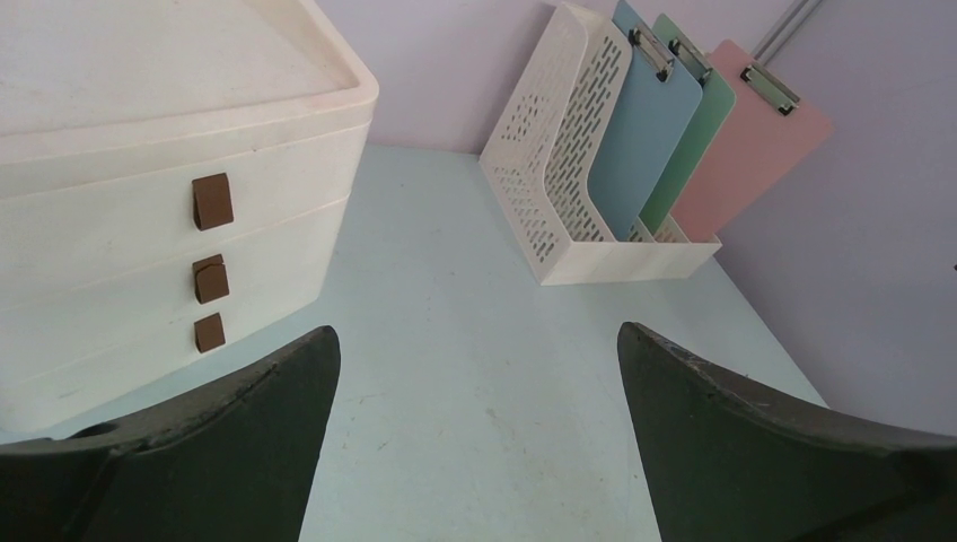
| fingertip plane to the bottom drawer @ column 75, row 388 | 7.2 centimetres. |
| hand lateral shift for the bottom drawer @ column 75, row 388 | 28.4 centimetres to the left. |
